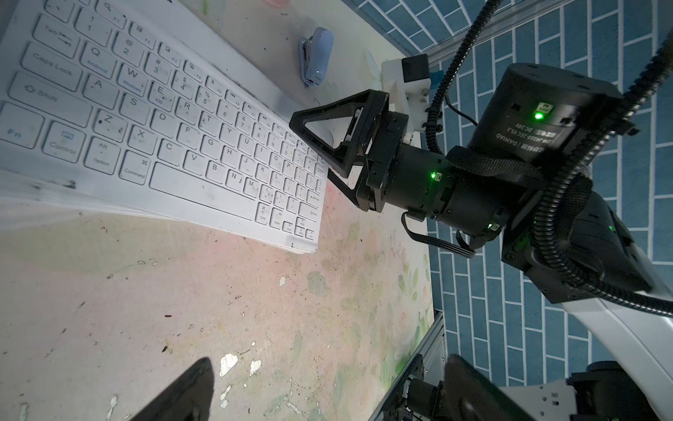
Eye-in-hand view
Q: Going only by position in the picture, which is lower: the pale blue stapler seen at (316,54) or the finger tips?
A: the finger tips
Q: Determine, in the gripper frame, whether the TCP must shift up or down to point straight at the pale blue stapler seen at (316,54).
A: up
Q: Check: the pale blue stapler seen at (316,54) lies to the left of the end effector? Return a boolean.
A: true
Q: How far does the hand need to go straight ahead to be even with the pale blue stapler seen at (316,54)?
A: 30.6 centimetres
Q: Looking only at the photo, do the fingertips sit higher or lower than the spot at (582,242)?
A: lower
